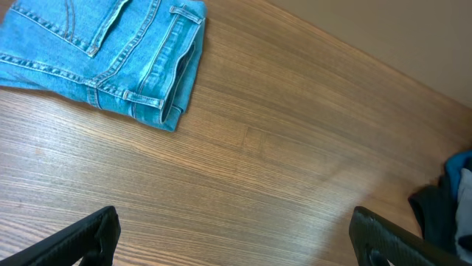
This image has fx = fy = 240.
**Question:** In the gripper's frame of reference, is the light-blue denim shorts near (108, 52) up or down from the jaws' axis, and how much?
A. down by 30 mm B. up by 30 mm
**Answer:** B

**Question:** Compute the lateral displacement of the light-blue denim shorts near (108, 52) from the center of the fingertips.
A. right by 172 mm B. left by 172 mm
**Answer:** B

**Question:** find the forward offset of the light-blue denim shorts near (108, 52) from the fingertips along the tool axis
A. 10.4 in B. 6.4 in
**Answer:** A

